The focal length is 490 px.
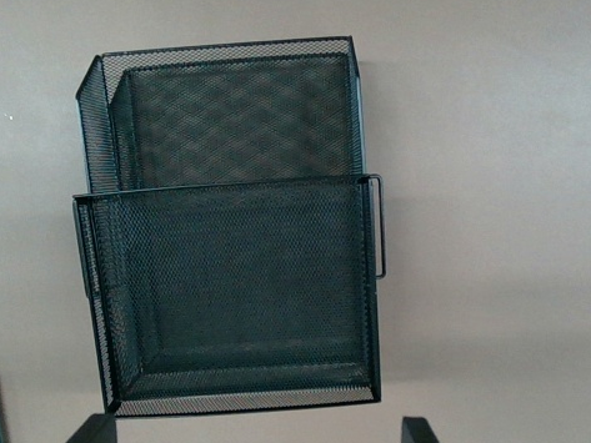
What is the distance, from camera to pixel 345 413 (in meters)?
0.570

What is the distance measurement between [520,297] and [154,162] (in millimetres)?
448

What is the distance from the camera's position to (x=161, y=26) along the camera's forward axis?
53.8 cm

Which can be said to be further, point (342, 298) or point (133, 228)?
point (342, 298)

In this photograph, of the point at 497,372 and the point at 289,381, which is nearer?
the point at 289,381

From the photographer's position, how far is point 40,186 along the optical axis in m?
0.553

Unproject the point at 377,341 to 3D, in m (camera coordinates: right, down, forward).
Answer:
(0.075, 0.109, 0.433)

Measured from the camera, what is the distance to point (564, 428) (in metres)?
0.567

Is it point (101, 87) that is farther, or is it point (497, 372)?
point (497, 372)

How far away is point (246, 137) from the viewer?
1.786ft

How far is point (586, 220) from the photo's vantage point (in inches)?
21.55

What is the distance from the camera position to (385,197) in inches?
21.60

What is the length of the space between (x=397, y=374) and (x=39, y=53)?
21.54 inches

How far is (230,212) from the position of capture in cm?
54.9

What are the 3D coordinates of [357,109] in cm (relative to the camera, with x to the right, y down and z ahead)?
(5.8, -10.4, 45.7)

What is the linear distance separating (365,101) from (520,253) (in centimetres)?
24.8

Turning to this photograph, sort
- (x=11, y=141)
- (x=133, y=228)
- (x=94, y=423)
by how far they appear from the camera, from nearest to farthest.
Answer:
1. (x=94, y=423)
2. (x=133, y=228)
3. (x=11, y=141)

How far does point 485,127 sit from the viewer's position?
54.1 centimetres

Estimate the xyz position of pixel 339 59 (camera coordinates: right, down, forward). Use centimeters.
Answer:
(4.8, -17.6, 53.7)

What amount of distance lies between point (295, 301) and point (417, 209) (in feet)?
0.573

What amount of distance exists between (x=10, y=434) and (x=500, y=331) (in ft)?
1.999

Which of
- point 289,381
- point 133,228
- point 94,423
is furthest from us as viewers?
point 133,228

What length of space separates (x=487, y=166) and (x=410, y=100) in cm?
11.4
